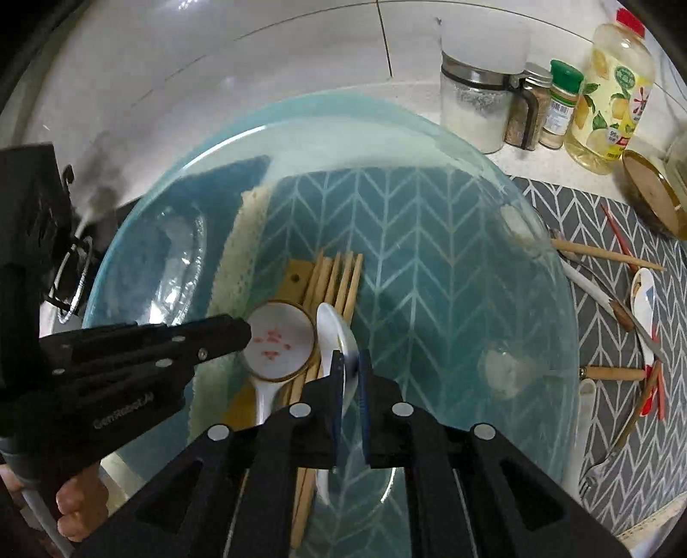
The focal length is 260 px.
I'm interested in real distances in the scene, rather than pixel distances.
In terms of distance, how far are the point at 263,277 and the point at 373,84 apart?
0.885 ft

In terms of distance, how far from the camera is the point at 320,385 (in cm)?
9.7

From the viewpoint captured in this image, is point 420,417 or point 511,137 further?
point 511,137

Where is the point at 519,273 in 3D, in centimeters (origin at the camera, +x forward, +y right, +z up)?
(17.3, 13.0, 1.5)

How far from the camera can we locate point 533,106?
14.9 centimetres

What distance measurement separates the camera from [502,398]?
0.15m

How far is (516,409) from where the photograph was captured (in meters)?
0.14

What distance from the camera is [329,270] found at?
19.7cm

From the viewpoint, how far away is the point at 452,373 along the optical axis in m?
0.16

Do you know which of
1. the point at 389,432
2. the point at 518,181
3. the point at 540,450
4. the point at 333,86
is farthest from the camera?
the point at 333,86

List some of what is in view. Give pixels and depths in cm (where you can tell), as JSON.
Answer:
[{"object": "translucent blue plastic basin", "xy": [430, 142]}, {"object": "pale wooden chopsticks", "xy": [344, 281], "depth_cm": 19.1}, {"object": "grey chevron mat", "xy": [589, 205]}]

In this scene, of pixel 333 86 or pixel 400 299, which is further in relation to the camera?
pixel 333 86

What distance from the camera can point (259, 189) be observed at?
24.0 centimetres

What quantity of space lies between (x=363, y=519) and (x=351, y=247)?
8.18 inches

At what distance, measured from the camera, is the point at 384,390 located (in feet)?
0.30

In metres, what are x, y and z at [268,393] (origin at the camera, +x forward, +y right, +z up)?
(0.155, -0.053, -0.065)

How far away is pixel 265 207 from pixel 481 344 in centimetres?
21.5

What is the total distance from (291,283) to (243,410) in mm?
104
